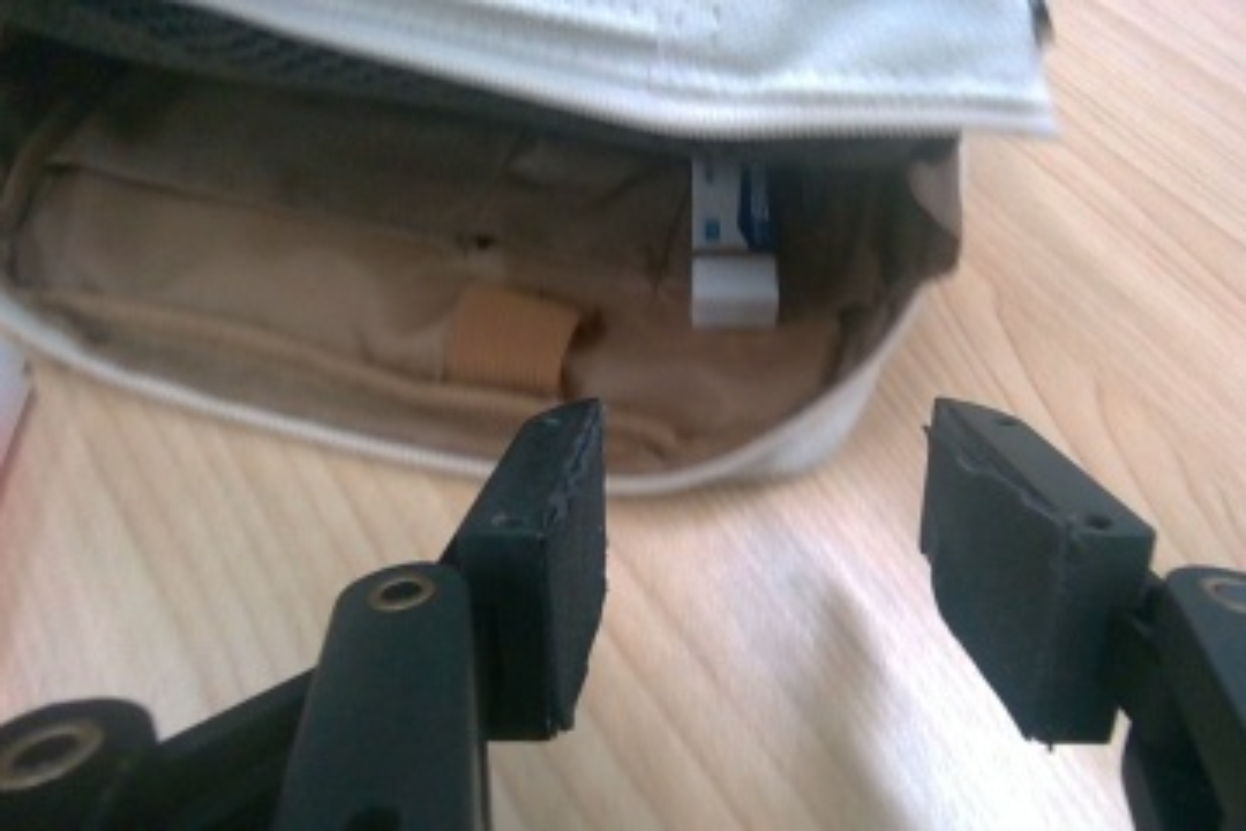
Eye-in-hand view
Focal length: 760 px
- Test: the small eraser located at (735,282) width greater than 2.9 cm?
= no
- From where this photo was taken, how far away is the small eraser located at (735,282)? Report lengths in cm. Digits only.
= 14.7
